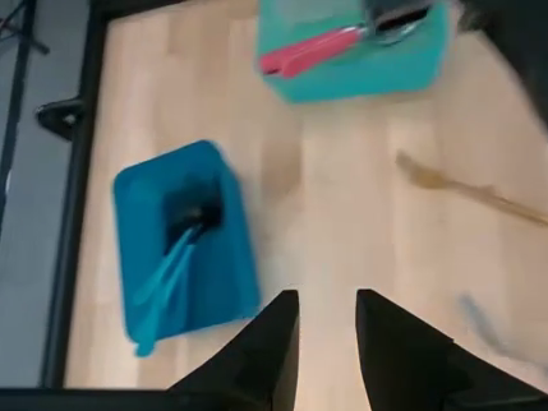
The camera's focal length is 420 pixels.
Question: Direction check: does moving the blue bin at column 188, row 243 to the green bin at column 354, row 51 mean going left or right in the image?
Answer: right

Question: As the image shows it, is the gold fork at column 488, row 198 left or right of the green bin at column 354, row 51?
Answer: right

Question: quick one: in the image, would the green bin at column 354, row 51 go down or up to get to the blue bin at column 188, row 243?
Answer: down

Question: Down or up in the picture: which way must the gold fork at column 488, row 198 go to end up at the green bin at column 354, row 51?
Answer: up

